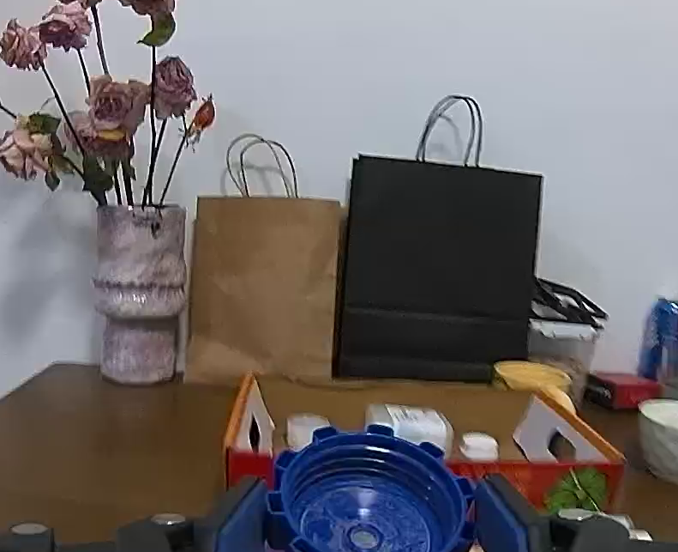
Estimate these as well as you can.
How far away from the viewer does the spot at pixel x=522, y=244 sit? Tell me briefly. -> Maybe 83.6cm.
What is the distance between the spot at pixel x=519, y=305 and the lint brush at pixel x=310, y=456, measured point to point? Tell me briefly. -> I'd need a view that shows the lint brush, and this one doesn't.
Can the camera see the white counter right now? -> no
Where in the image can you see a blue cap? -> x=369, y=524
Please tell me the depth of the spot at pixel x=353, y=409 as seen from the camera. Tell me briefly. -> Maybe 70.1cm.
